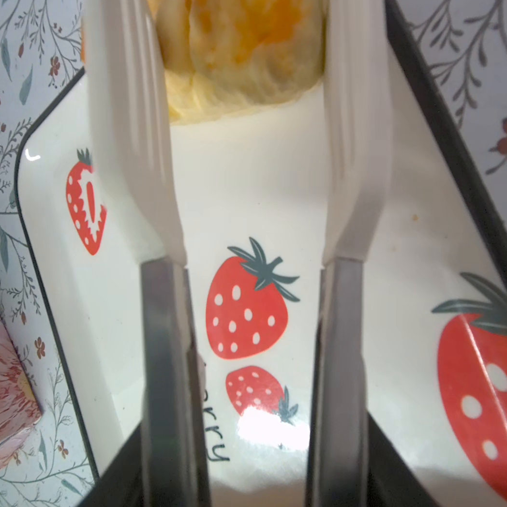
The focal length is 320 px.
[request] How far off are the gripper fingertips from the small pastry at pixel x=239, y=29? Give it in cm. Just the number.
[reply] 11.1
